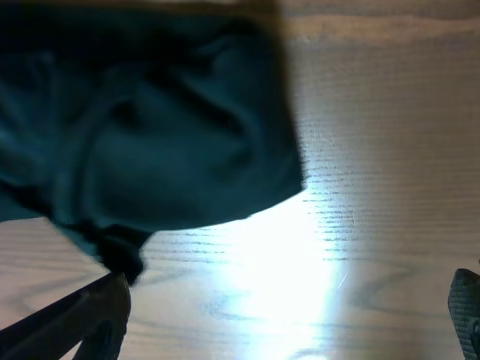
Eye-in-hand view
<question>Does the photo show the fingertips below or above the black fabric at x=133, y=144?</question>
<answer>below</answer>
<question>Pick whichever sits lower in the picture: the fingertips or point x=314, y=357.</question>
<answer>point x=314, y=357</answer>
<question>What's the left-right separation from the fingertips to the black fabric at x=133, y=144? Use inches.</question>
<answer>4.3 inches to the left</answer>
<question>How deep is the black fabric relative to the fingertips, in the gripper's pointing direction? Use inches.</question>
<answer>5.6 inches</answer>
